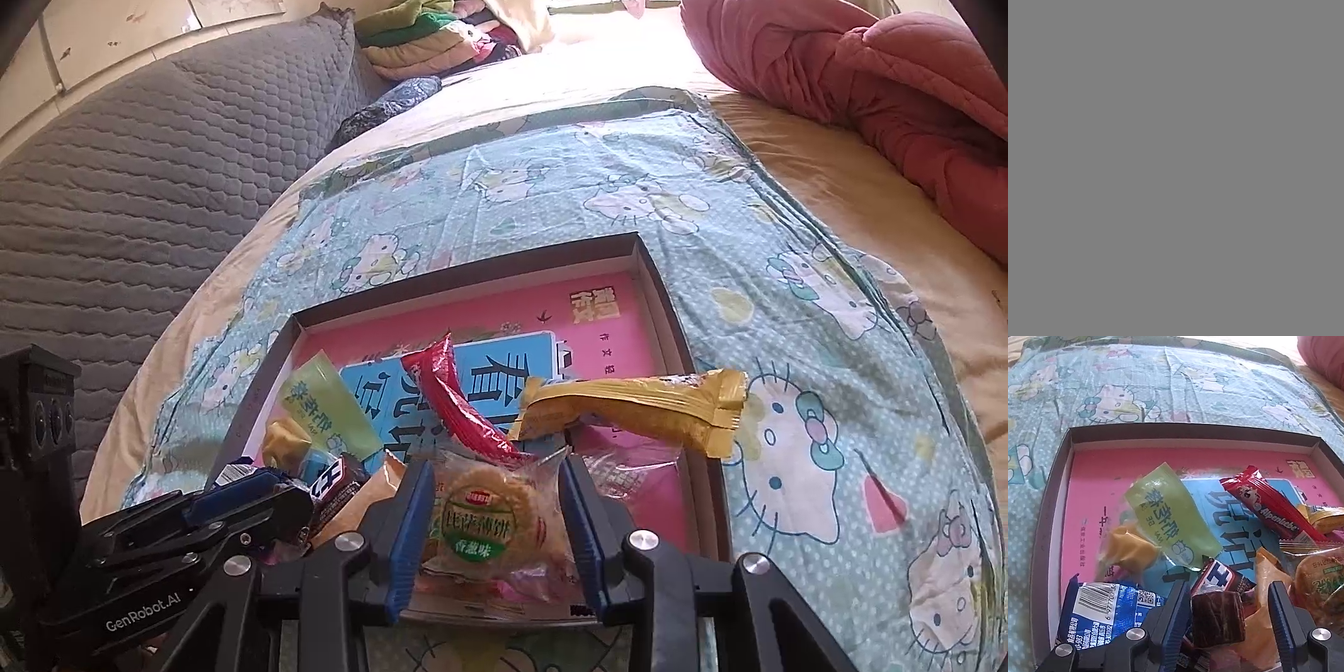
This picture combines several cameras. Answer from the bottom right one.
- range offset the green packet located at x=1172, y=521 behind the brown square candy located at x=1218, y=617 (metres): 0.055
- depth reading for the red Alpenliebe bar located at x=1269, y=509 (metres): 0.183
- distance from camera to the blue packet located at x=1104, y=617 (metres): 0.110
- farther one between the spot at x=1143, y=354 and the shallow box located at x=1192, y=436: spot at x=1143, y=354
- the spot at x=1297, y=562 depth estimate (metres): 0.162
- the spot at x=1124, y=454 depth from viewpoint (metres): 0.239
